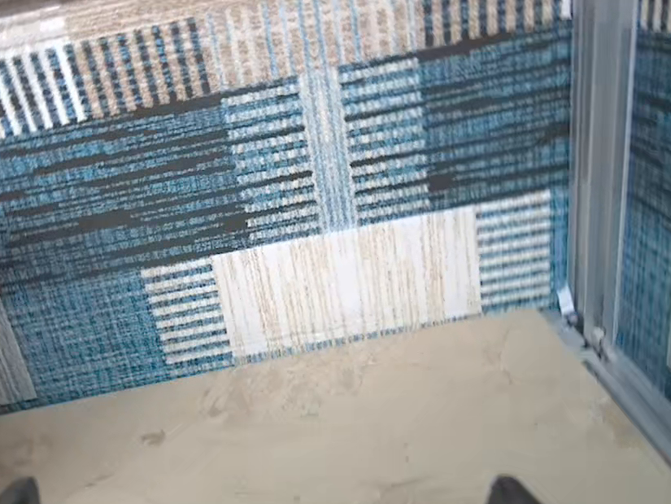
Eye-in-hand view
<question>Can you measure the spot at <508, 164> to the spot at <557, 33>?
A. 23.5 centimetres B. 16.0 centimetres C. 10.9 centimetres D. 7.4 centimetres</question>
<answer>C</answer>
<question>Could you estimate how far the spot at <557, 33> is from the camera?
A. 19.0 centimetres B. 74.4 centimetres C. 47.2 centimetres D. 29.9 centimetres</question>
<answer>C</answer>
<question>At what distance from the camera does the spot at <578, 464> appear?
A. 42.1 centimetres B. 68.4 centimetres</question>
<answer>A</answer>
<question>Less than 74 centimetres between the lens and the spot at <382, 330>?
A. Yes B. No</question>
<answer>A</answer>
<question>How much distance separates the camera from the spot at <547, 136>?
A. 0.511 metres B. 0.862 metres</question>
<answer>A</answer>
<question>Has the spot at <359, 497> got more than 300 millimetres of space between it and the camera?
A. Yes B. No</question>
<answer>A</answer>
